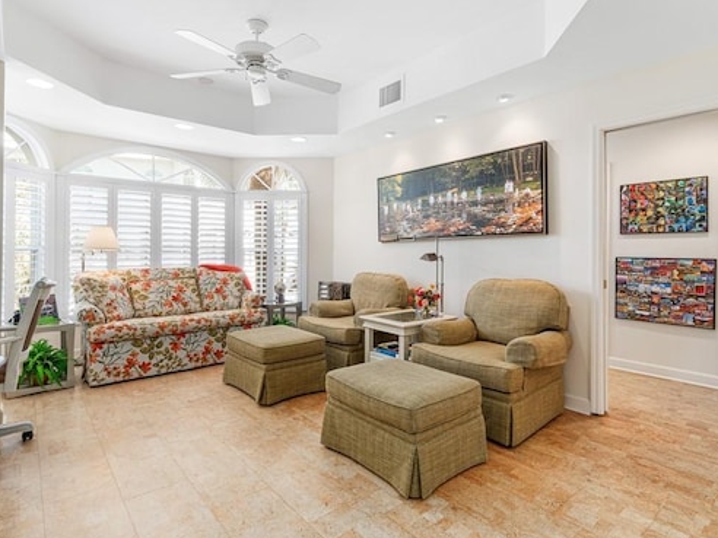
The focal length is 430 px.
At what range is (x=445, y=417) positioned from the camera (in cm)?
224

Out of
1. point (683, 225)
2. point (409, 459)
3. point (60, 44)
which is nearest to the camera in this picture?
point (409, 459)

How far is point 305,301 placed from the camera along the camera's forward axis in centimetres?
588

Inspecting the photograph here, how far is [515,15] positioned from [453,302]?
2.40 meters

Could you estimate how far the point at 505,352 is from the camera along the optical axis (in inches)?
111

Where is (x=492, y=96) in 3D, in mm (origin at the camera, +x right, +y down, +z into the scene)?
(1083, -1395, 3451)

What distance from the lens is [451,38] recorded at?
10.7 ft

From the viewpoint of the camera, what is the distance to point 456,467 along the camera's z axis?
7.46 ft

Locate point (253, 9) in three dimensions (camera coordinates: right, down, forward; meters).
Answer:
(-0.70, -1.73, 2.86)

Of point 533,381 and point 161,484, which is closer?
point 161,484

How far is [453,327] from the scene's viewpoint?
3.23 meters

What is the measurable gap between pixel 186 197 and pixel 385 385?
4226 mm

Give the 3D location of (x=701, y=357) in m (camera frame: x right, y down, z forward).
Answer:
(3.08, 0.80, 3.84)

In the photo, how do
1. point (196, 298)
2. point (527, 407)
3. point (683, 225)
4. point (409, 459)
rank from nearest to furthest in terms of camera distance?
point (409, 459) → point (527, 407) → point (683, 225) → point (196, 298)

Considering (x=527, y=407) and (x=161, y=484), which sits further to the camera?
(x=527, y=407)

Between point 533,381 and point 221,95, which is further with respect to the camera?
point 221,95

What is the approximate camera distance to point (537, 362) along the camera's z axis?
264cm

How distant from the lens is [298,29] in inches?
124

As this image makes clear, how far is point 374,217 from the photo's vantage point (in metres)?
5.09

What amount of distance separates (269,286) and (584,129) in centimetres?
417

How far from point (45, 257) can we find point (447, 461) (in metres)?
4.49

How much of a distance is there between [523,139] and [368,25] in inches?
60.4

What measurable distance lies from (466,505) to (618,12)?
2607 millimetres
